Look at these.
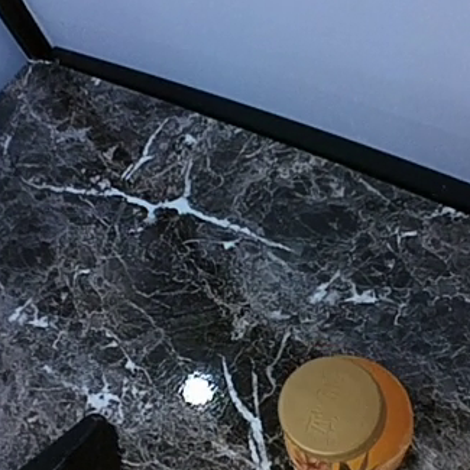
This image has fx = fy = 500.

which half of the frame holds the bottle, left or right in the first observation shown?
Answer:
right
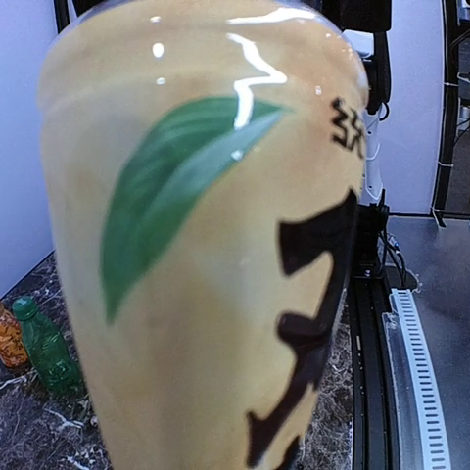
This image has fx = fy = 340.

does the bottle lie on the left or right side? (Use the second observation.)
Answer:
left
